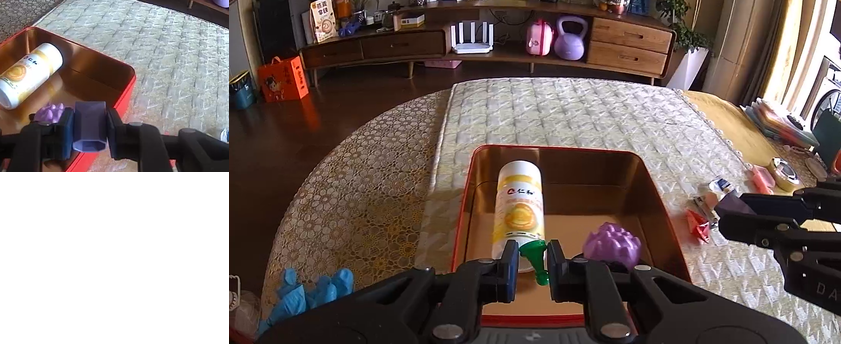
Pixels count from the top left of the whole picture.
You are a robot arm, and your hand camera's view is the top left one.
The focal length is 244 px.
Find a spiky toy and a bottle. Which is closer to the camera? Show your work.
Spiky toy: pixel (50, 113), depth ≈ 24.9 cm
Bottle: pixel (27, 75), depth ≈ 29.9 cm
Comparison: 24.9 < 29.9
Closer: spiky toy
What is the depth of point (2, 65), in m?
0.346
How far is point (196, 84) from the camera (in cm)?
38.4
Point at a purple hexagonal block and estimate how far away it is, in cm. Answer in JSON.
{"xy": [90, 124], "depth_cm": 12.3}
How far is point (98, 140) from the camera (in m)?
0.121
